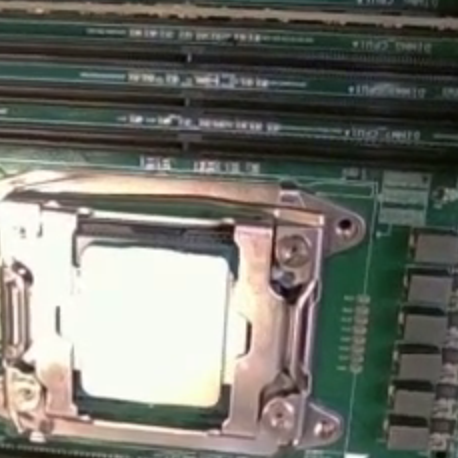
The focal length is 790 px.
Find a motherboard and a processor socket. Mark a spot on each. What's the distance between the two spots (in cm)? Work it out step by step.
Motherboard: pixel (415, 111), depth ≈ 18.3 cm
Processor socket: pixel (161, 295), depth ≈ 20.2 cm
Offset in the image plane ≈ 7.3 cm
Depth offset = 20.2 - 18.3 = 1.9 cm
Total distance = √(offset in the image plane² + depth offset²) = √(7.3² + 1.9²) = 7.5 cm
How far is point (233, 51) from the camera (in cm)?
18.4
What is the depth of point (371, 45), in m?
0.182
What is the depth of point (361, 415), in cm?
21.4
